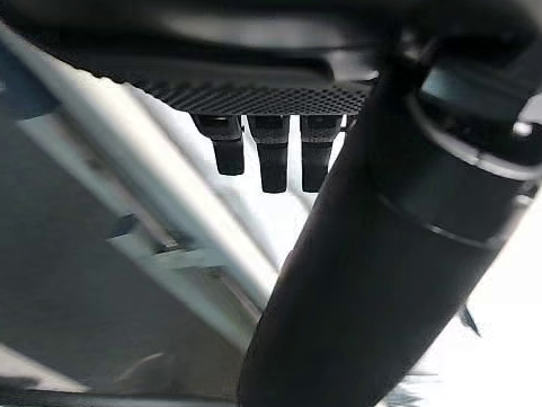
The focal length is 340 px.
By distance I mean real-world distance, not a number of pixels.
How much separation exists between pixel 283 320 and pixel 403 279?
3.4 centimetres

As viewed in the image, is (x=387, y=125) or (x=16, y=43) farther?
(x=16, y=43)

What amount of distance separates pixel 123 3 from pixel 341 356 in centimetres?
7.7

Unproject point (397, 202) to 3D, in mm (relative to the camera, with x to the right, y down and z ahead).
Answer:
(22, 0, 57)

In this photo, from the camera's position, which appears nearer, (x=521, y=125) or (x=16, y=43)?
(x=521, y=125)

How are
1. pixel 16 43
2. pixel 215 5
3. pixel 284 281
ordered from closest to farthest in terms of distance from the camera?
pixel 215 5
pixel 284 281
pixel 16 43

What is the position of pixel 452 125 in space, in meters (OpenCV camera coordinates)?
(0.030, -0.013, 0.055)

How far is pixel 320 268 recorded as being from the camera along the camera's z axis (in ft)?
0.232

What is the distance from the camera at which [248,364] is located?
4.07 inches

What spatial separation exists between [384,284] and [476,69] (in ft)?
0.130

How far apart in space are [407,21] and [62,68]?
0.220 m

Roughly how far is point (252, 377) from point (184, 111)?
0.249 feet

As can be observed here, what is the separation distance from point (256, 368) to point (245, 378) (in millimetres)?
11

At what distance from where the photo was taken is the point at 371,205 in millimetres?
61

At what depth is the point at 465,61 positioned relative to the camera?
0.053m

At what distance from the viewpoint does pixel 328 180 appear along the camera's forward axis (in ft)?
0.230

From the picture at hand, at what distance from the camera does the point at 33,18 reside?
0.184ft

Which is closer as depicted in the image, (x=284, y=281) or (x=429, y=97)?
(x=429, y=97)

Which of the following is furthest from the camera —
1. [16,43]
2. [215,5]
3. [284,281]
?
[16,43]

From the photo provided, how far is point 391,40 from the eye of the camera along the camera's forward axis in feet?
0.176

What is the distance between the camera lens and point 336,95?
0.075 metres

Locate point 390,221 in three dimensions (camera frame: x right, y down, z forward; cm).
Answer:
(2.1, 0.3, 5.9)

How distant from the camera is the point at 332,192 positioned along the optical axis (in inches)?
2.67
